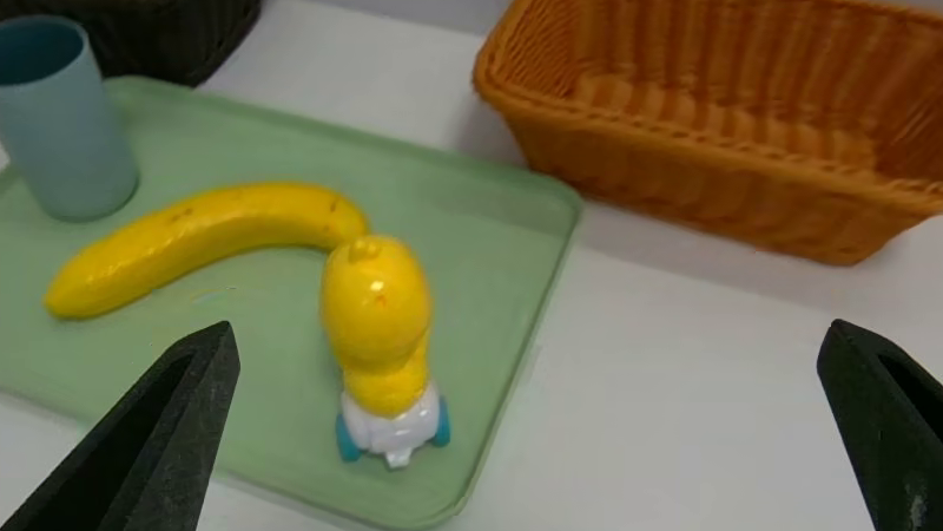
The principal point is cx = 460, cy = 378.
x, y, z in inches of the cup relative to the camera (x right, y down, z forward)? (-9.4, -6.0, 16.2)
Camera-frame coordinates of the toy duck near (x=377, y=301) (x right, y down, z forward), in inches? (-1.3, -1.3, 12.5)
